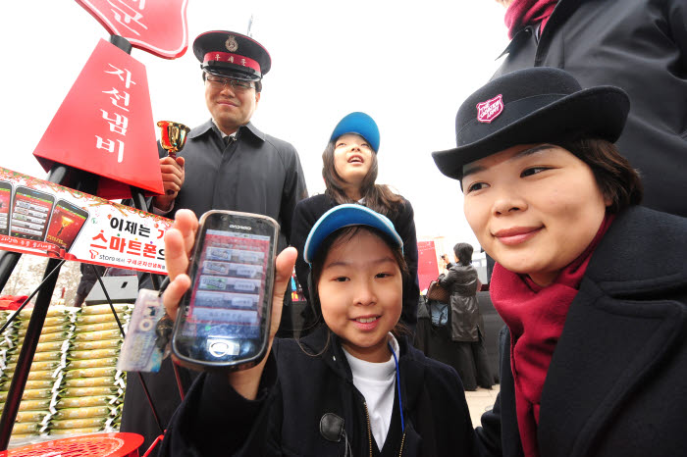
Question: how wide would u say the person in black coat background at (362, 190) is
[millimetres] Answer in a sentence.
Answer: Edge to edge, the person in black coat background at (362, 190) spans 325 millimetres.

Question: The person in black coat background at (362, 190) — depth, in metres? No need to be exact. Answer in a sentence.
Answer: The range from the camera to the person in black coat background at (362, 190) is 1.09 metres.

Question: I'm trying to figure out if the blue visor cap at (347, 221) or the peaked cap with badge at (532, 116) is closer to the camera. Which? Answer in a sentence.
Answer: Of the two, the blue visor cap at (347, 221) and the peaked cap with badge at (532, 116), the one nearest the camera is the peaked cap with badge.

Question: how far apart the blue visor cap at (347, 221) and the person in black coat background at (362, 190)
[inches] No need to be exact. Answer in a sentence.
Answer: Measured point to point, the blue visor cap at (347, 221) and the person in black coat background at (362, 190) are 17 inches apart.

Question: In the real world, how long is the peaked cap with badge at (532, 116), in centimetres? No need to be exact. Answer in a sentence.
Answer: At its longest, the peaked cap with badge at (532, 116) measures roughly 27 centimetres.

